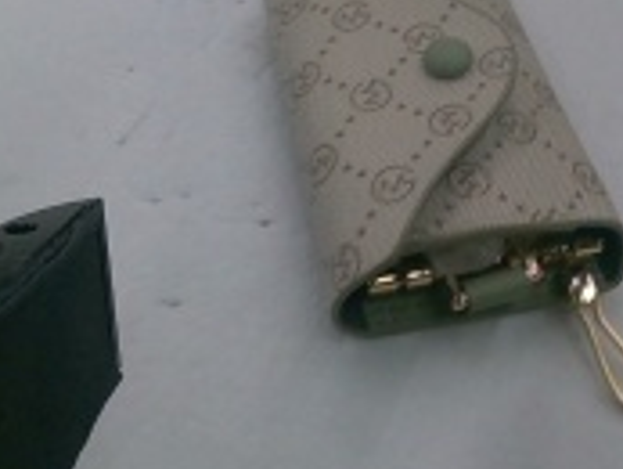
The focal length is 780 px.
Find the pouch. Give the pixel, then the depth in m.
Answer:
(433, 128), 0.154 m

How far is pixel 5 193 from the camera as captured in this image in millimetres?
187

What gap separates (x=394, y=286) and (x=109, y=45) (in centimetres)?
11.3

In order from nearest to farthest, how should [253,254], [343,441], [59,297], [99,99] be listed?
1. [59,297]
2. [343,441]
3. [253,254]
4. [99,99]

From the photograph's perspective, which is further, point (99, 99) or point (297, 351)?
point (99, 99)

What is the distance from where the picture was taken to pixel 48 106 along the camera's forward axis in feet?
0.665

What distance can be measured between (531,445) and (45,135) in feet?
0.444

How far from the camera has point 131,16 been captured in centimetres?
22.3

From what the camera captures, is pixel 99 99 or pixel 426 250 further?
pixel 99 99

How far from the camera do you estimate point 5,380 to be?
0.076 m

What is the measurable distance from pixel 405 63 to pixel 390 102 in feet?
0.037

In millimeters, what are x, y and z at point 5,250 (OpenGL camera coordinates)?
(-35, -2, -92)

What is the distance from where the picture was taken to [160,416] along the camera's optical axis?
0.499 feet

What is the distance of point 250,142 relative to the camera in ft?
0.636

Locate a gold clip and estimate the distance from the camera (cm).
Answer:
(617, 351), 15.7 cm

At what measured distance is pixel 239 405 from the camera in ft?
0.502

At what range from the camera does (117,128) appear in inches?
7.78

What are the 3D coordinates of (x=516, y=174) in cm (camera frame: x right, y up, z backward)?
(4.1, 1.2, -15.3)

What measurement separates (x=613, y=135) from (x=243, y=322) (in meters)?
0.104
